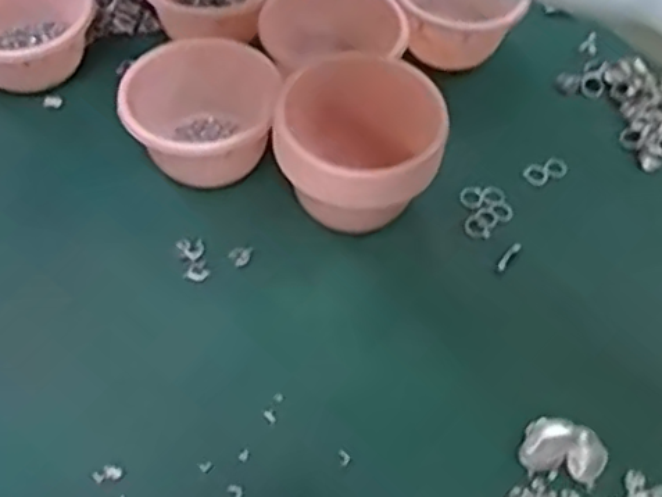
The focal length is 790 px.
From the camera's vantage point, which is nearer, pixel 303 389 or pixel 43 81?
pixel 303 389

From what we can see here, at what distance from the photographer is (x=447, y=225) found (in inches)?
30.34

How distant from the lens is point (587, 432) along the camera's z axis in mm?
644

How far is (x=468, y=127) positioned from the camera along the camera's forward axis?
831mm

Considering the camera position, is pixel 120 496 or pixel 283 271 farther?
pixel 283 271

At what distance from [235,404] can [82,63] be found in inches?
17.36

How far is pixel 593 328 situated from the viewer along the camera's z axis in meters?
0.710

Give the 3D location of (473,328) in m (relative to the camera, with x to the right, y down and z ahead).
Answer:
(0.129, 0.072, 0.709)

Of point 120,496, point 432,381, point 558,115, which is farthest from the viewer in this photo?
point 558,115

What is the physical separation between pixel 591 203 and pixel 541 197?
5.1 cm

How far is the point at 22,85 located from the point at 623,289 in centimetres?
63.3

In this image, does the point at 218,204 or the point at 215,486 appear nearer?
the point at 215,486

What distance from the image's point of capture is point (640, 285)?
739mm

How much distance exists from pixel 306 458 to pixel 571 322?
271 mm

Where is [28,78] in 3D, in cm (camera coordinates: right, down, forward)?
(-30.7, -17.2, 80.5)

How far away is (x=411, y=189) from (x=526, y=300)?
0.506 ft

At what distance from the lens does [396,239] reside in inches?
29.96

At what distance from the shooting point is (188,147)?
71.4 centimetres

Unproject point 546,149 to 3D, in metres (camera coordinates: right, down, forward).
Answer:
(0.228, -0.105, 0.830)

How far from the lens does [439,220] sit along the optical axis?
0.775 m

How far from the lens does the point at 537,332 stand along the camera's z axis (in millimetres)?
707

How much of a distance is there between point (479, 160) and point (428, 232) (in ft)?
0.349

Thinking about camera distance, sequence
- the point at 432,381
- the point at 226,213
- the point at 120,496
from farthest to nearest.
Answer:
1. the point at 226,213
2. the point at 432,381
3. the point at 120,496
